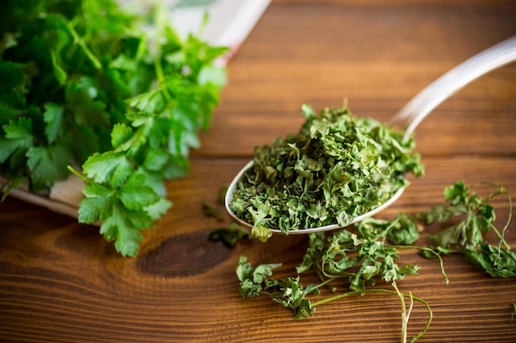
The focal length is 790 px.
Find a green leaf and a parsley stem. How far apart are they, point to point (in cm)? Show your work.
Green leaf: at (108, 168), depth ≈ 26.2 cm
Parsley stem: at (430, 252), depth ≈ 26.5 cm
Difference across the image ≈ 11.1 cm
Depth difference = 26.5 - 26.2 = 0.3 cm
Distance = √(difference across the image² + depth difference²) = √(11.1² + 0.3²) = 11.1 cm
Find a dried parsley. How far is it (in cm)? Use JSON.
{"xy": [324, 173], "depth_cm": 24.9}
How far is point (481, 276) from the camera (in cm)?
25.8
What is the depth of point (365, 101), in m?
0.32
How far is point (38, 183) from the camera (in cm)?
27.1
